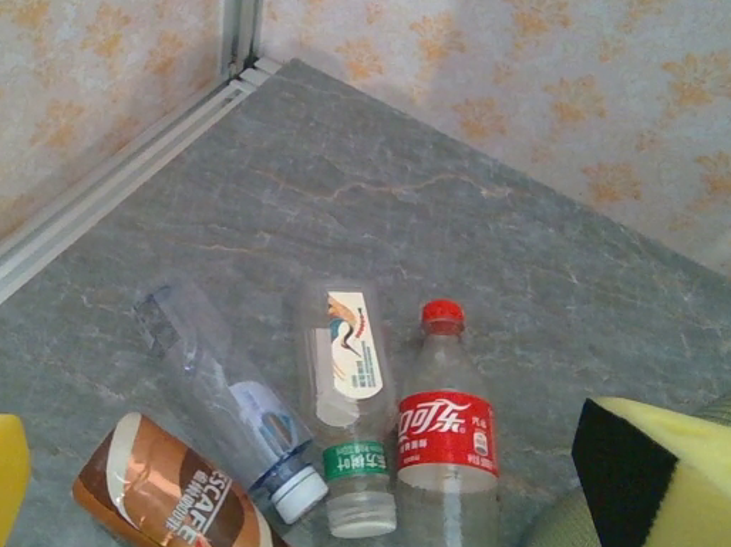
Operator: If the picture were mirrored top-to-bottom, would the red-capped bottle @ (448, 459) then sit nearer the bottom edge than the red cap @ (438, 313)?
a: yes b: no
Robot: b
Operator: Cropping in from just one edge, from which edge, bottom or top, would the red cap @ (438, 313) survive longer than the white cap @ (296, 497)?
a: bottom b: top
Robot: a
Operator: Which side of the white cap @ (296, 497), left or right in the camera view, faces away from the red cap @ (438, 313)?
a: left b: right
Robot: a
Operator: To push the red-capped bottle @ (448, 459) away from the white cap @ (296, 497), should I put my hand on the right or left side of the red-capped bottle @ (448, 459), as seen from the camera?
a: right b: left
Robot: b
